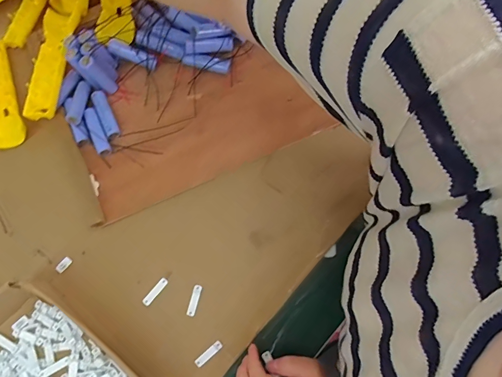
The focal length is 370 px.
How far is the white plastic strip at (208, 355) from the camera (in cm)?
45.0
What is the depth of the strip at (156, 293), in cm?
46.3
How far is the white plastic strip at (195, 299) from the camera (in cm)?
46.3
